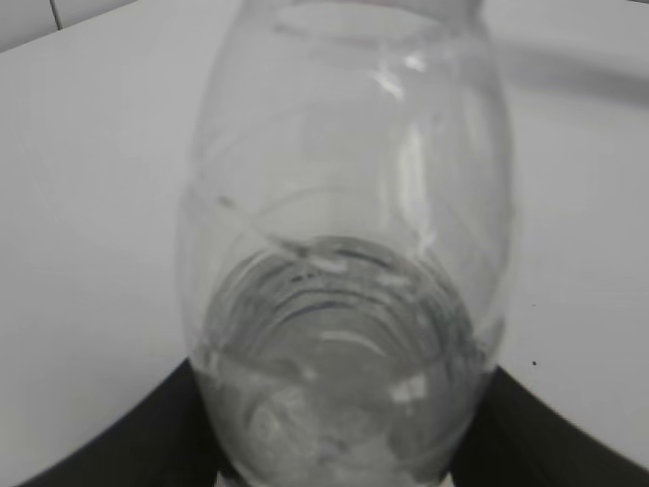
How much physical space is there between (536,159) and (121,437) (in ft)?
0.935

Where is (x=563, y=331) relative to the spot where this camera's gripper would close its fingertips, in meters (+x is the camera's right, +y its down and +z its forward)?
(0.096, 0.010, 0.089)

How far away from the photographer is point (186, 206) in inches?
10.43

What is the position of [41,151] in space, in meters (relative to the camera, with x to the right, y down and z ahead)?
(-0.160, -0.043, 0.280)

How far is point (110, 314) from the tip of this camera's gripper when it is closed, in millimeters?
131

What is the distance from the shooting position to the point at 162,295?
0.727 ft

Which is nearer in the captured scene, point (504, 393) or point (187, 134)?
point (504, 393)

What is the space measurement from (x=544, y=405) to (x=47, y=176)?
266 mm

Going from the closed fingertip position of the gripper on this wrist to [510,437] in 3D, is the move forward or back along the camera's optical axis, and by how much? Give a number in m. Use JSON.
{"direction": "back", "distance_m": 0.030}

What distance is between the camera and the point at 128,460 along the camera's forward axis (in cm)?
7.4

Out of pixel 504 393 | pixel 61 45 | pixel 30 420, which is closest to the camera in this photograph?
pixel 504 393

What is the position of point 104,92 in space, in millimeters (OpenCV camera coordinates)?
(-148, -91, 334)

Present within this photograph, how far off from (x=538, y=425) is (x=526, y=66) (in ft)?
1.237

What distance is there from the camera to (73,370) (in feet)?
0.627

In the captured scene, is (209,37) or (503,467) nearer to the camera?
(503,467)

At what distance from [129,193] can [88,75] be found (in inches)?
5.15

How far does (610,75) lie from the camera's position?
40.9 cm

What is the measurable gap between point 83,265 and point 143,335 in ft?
0.163

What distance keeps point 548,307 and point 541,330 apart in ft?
0.046

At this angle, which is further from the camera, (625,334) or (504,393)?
(625,334)

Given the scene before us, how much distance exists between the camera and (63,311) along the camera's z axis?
8.23 inches

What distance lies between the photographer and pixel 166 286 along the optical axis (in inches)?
8.86

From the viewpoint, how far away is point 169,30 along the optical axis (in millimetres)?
411

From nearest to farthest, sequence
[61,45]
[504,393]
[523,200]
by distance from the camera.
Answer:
[504,393]
[523,200]
[61,45]

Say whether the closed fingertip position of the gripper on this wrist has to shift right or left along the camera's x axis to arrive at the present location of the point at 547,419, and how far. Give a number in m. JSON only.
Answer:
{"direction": "right", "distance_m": 0.034}

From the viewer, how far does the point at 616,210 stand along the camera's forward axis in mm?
275

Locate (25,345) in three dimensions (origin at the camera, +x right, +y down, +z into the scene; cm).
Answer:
(-11.8, 4.5, 19.6)
